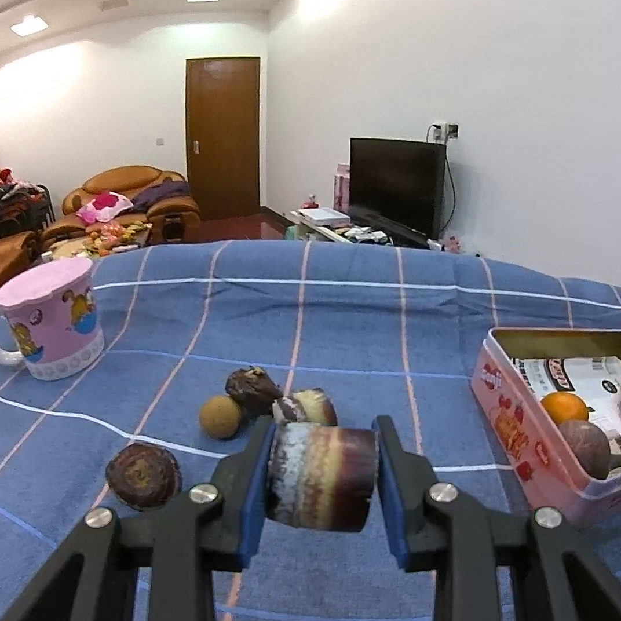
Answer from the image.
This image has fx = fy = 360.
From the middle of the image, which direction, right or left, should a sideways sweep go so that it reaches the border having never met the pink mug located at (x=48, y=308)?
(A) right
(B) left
A
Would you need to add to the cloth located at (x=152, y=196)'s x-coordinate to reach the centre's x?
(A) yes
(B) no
A
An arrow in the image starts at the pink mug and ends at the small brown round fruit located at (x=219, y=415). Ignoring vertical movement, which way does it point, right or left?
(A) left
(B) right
B
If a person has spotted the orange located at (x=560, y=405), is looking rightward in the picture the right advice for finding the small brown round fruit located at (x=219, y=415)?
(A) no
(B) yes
A
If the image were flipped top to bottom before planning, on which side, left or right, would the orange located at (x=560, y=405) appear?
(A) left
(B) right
B
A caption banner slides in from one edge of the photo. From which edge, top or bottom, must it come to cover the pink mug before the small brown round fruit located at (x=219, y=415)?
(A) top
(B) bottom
A
